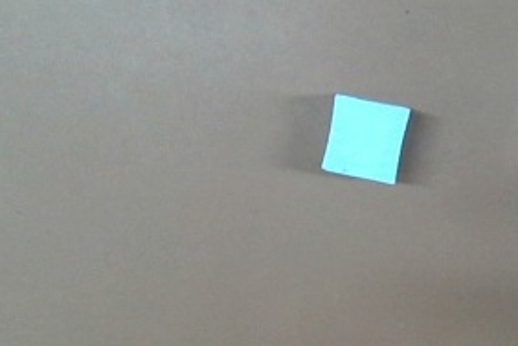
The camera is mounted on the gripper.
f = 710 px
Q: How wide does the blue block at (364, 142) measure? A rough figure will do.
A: 6 centimetres
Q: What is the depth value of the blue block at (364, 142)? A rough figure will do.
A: 55 centimetres
